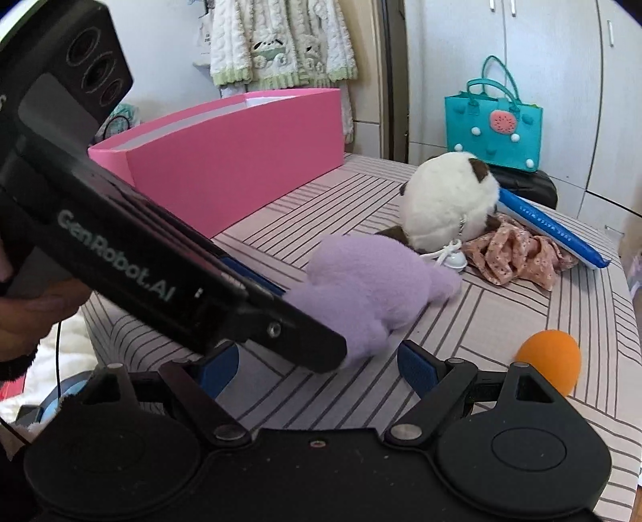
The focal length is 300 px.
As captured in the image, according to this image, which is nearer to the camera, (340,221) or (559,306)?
(559,306)

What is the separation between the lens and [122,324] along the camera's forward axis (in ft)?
0.614

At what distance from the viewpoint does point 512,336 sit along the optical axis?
0.158 metres

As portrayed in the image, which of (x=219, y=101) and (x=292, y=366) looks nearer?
(x=292, y=366)

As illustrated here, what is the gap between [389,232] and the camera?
0.229 metres

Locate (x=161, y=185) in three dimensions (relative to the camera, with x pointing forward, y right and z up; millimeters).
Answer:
(210, -125, 75)

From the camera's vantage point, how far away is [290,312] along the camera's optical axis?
99mm

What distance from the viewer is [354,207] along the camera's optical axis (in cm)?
29.8

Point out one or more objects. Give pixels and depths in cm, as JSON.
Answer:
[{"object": "crumpled pink flowered cloth", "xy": [518, 257], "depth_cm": 17.9}, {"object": "big pink box", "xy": [237, 157], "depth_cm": 25.9}, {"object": "small orange foam ball", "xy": [552, 357], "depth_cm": 11.0}, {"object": "long blue tube", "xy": [554, 229], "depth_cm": 17.7}]

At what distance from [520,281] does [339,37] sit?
1.130m

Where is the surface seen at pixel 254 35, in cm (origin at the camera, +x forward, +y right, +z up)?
(72.8, -20.6, 79.9)

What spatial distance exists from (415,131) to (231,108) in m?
0.786

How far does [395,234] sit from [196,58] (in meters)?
1.519

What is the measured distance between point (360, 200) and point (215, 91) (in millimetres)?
1450

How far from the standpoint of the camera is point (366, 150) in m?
1.263

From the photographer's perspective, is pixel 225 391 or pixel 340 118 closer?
pixel 225 391

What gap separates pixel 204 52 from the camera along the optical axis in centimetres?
106.1

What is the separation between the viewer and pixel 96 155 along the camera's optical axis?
0.756 ft
